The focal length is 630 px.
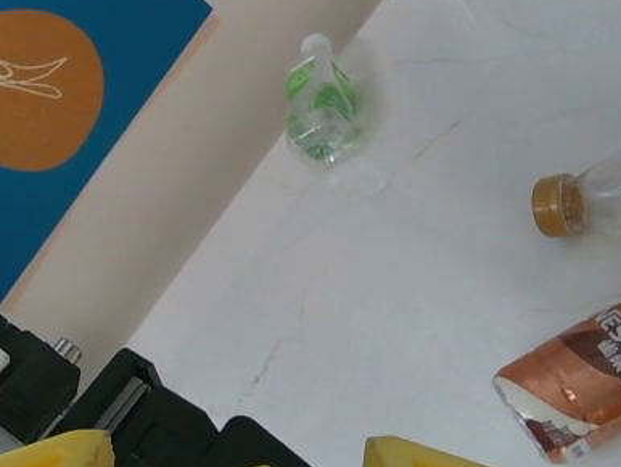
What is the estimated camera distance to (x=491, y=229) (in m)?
0.492

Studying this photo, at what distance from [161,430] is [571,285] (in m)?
0.346

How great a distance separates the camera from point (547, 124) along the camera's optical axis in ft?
1.663

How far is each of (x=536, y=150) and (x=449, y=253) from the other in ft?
0.330

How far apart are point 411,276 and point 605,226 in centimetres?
14.5

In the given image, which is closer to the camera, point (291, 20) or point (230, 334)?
point (230, 334)

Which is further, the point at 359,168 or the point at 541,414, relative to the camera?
the point at 359,168

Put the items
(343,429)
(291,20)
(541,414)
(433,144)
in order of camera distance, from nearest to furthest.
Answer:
(541,414), (343,429), (433,144), (291,20)

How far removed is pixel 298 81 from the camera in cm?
63.4

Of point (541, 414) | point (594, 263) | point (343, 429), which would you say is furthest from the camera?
point (343, 429)

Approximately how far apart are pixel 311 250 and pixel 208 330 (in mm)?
136

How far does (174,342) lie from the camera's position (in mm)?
655

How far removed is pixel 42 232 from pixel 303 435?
364 mm

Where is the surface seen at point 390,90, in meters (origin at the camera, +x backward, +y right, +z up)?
(-0.638, 0.076, 0.140)

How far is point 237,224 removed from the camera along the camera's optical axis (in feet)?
2.252

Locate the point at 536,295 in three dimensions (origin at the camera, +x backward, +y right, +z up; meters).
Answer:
(-0.447, 0.150, -0.042)

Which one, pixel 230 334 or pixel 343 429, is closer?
pixel 343 429

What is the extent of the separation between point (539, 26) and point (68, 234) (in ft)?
1.663

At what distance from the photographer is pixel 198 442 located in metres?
0.157

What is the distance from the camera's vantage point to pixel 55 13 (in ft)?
1.921

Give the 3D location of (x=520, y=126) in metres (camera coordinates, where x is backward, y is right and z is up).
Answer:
(-0.522, 0.163, 0.084)

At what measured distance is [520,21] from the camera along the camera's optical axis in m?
0.576

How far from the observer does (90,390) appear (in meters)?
0.161
